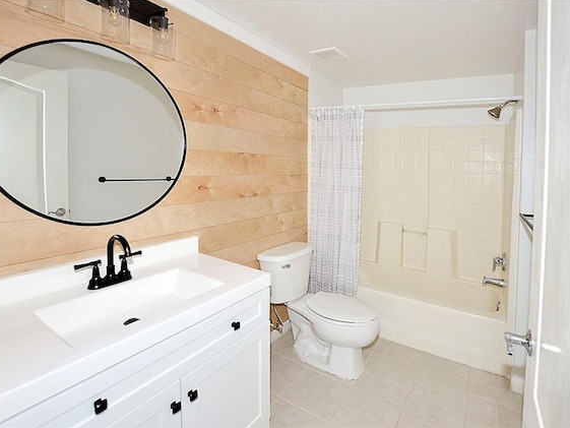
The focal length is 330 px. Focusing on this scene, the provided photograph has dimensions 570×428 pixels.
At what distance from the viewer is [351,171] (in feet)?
8.37

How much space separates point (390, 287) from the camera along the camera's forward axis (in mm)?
3276

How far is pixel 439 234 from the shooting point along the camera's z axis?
306 cm

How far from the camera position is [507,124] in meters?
2.64

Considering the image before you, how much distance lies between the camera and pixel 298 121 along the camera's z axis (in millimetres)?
2643

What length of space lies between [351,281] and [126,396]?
73.5 inches

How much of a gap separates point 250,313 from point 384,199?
2.27m

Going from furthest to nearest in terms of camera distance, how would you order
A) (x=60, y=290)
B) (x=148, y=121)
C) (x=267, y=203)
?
(x=267, y=203)
(x=148, y=121)
(x=60, y=290)

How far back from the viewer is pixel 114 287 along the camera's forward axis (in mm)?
1357

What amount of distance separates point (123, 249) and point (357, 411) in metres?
1.56

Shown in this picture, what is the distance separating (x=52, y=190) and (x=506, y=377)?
2776 mm

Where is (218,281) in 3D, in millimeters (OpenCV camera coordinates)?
(-283, 290, 1437)

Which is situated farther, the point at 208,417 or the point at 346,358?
the point at 346,358

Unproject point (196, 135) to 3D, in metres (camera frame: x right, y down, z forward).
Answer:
(-0.48, -0.43, 1.82)

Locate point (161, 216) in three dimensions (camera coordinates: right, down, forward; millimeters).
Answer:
(-618, 10, 1679)

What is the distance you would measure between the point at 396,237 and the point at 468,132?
117 centimetres

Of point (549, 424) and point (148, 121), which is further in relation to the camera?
point (148, 121)

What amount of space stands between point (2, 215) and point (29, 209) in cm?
8

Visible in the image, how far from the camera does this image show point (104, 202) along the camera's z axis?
1.48m

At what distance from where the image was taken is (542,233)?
741mm

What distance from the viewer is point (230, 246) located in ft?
6.88

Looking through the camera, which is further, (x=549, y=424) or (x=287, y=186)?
(x=287, y=186)

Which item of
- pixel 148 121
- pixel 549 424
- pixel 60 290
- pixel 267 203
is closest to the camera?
pixel 549 424
